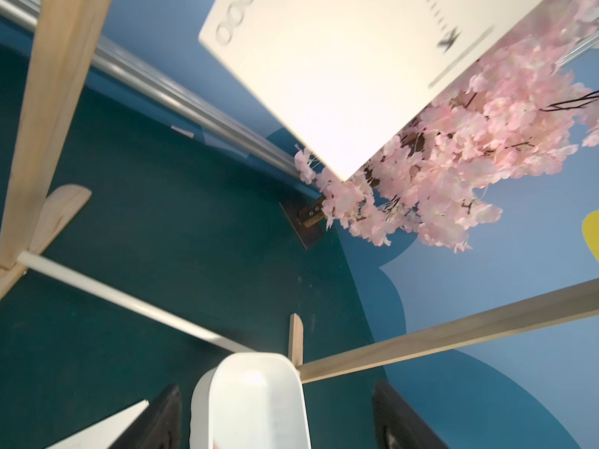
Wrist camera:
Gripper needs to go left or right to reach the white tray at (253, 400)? left
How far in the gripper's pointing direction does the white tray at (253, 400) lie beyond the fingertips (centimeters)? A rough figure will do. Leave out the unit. 17
